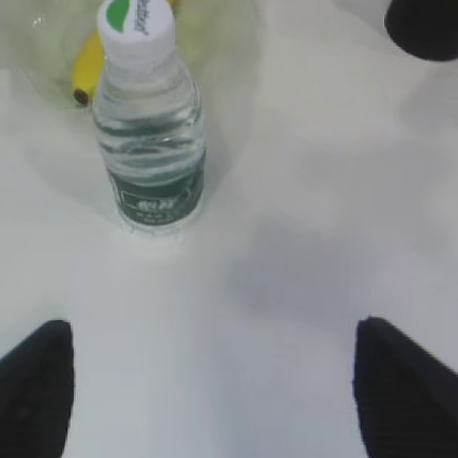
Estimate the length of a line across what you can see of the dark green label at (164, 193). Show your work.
Real size ≈ 5.4 cm
Opposite edges: (118, 202), (203, 187)
Apparent size = √((203 - 118)² + (202 - 187)²) = 86 px
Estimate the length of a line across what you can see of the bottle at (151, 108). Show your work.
Real size ≈ 5.5 cm
Opposite edges: (95, 122), (200, 97)
Apparent size = √((200 - 95)² + (122 - 97)²) = 108 px
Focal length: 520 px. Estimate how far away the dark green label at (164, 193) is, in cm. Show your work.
Depth = focal length · real size / apparent size = 520 · 5.4 / 86 = 32.7 cm
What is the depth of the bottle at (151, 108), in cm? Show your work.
Depth = focal length · real size / apparent size = 520 · 5.5 / 108 = 26.5 cm
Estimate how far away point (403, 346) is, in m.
0.102
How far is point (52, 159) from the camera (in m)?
0.393
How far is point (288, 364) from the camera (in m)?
0.331
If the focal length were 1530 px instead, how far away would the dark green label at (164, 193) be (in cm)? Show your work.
Depth = focal length · real size / apparent size = 1530 · 5.4 / 86 = 96.1 cm
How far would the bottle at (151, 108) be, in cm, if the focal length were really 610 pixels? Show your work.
Depth = focal length · real size / apparent size = 610 · 5.5 / 108 = 31.1 cm
